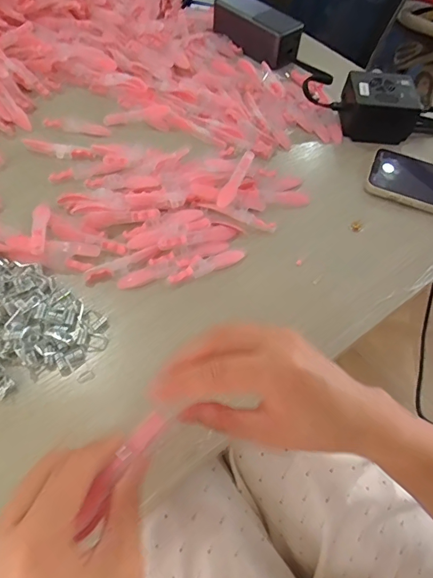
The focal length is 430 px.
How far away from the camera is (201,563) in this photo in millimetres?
321

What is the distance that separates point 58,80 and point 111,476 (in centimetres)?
49.8

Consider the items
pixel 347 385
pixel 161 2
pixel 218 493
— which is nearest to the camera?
pixel 347 385

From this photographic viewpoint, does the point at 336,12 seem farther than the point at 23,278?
Yes

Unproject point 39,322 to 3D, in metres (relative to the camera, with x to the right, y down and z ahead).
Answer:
(-0.141, 0.027, 0.341)

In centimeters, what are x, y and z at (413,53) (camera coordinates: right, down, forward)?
(72.6, -86.9, 156.0)

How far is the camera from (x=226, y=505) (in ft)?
1.125

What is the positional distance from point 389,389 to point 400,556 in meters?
0.860

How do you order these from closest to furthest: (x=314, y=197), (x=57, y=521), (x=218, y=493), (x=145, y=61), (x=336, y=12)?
(x=57, y=521) < (x=218, y=493) < (x=314, y=197) < (x=145, y=61) < (x=336, y=12)

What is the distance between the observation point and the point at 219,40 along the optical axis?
60.2 cm

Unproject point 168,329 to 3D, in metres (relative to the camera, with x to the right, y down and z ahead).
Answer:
(-0.040, 0.034, 0.357)

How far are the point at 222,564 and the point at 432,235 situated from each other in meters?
0.357

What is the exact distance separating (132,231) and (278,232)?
0.141 meters

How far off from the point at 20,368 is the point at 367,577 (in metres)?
0.339

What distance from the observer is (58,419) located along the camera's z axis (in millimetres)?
314

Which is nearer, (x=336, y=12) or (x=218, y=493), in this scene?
(x=218, y=493)

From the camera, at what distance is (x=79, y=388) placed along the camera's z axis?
326 mm

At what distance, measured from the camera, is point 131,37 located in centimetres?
57.1

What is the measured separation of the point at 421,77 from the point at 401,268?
1.547 metres

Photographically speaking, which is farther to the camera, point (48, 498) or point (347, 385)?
point (347, 385)

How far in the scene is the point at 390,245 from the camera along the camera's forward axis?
0.424 metres

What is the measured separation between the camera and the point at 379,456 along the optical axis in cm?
25.8

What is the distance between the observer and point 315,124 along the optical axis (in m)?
0.510
